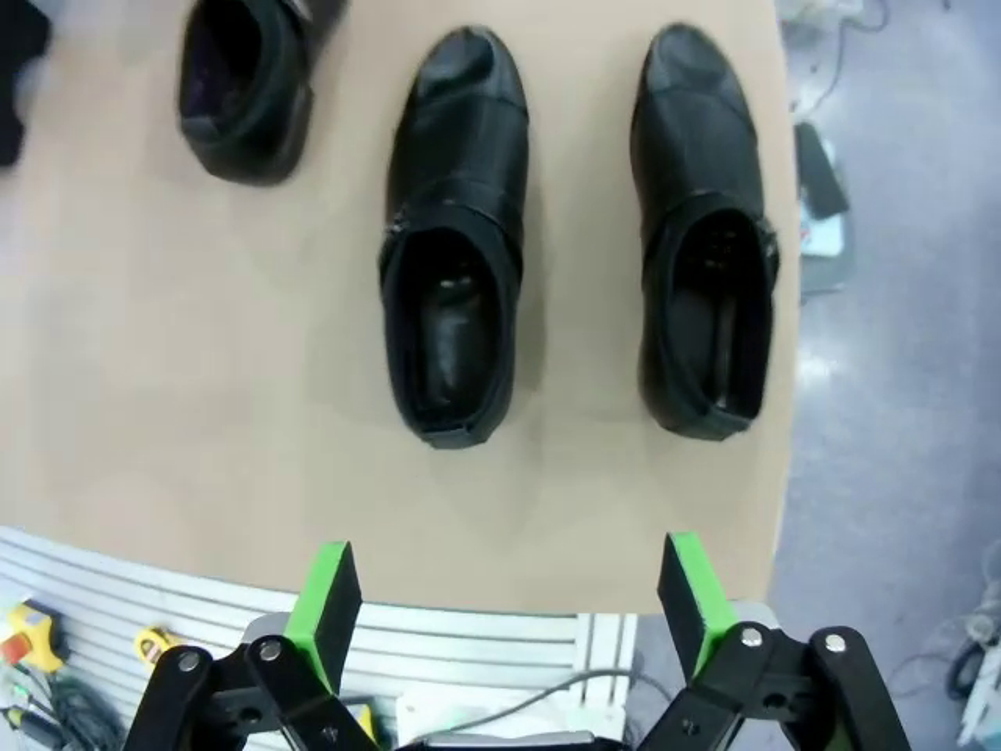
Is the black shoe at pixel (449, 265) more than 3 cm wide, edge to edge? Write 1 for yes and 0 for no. 1
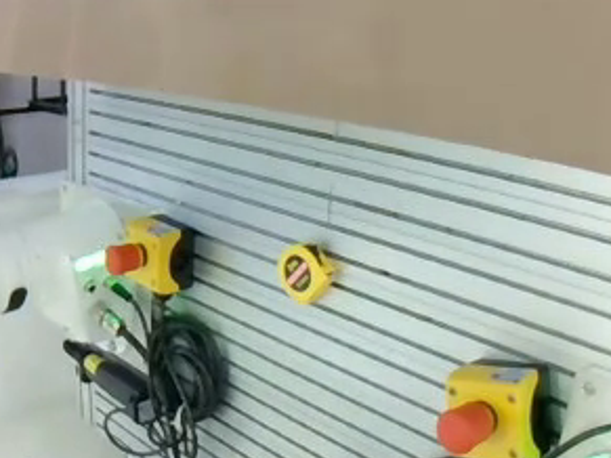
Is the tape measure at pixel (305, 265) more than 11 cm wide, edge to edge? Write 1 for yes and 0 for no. 0
